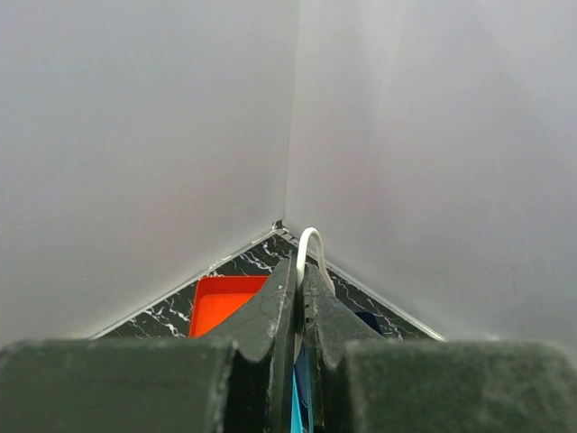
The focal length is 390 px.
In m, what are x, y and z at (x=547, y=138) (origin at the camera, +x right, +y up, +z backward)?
(0.385, 0.116, -0.558)

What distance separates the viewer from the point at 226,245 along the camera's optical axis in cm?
99.1

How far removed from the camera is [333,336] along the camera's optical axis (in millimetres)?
76

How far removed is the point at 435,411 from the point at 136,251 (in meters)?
0.832

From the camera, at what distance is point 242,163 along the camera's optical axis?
905mm

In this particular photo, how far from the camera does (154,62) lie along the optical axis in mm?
652

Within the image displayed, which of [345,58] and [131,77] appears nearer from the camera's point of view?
[131,77]

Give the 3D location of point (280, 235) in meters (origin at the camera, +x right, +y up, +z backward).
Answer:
(-0.019, -0.053, -1.069)

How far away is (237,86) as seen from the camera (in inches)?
31.29

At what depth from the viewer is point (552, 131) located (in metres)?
0.551

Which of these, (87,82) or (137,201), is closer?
(87,82)

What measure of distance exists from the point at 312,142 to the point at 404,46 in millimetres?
315

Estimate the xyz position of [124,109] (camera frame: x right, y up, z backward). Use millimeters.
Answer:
(-269, 176, -653)

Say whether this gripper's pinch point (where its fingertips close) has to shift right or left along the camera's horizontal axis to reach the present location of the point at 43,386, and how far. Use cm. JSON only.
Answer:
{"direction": "left", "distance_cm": 2.4}

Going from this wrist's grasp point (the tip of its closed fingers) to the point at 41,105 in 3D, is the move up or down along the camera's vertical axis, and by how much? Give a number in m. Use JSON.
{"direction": "up", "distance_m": 0.176}

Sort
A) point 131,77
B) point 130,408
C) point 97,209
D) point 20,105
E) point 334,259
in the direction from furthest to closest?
1. point 334,259
2. point 97,209
3. point 131,77
4. point 20,105
5. point 130,408

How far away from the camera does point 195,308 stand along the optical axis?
0.809m

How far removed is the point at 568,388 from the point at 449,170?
72.2 centimetres

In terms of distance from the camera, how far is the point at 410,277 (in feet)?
2.815

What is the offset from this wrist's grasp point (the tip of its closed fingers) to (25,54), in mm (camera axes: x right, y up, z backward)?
(-351, 233, -377)

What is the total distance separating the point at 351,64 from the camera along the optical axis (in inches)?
29.83

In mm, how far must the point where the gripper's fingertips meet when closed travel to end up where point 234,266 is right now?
836

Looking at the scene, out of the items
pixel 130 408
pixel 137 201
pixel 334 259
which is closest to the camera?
pixel 130 408

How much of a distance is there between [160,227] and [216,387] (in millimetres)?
822

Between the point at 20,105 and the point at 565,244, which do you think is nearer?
the point at 20,105

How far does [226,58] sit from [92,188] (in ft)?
1.115

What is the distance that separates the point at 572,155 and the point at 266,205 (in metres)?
0.681
